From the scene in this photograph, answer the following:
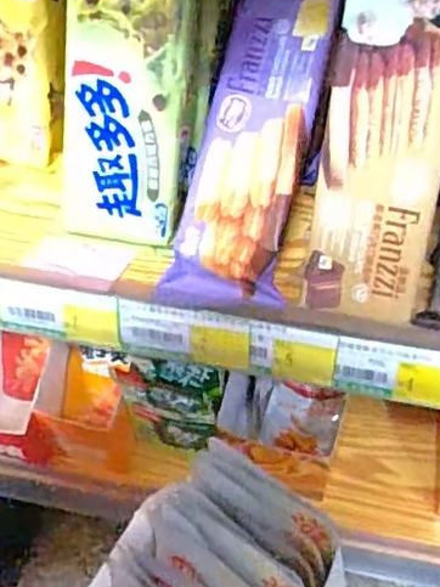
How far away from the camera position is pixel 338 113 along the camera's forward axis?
0.36 m

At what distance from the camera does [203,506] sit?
11.02 inches

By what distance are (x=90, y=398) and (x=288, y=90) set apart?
1.141 feet

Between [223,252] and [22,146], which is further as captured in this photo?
[22,146]

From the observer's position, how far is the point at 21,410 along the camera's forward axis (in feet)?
2.29

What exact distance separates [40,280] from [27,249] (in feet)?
0.09

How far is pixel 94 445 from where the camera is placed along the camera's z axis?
0.62 metres

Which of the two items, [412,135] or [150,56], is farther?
[150,56]

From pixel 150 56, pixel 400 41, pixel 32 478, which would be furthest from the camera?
pixel 32 478

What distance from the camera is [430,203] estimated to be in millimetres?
361

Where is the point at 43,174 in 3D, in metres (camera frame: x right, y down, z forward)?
(-0.116, -0.078, 0.485)

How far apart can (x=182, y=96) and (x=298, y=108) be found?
0.07 m

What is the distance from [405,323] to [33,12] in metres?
0.28

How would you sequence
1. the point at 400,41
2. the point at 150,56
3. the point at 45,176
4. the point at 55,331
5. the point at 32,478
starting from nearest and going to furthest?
the point at 400,41 < the point at 150,56 < the point at 55,331 < the point at 45,176 < the point at 32,478

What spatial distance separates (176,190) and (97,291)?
7.4 centimetres

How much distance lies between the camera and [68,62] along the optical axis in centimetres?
40.3

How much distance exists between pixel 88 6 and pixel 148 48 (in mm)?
39

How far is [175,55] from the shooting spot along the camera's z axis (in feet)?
1.27

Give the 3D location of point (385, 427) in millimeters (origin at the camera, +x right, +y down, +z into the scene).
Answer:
(154, 124, 661)

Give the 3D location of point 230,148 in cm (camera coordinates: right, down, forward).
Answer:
(0.6, -8.4, 41.9)

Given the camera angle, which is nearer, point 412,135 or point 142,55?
point 412,135

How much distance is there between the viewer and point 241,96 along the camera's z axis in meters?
0.42

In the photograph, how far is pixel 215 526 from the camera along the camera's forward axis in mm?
274
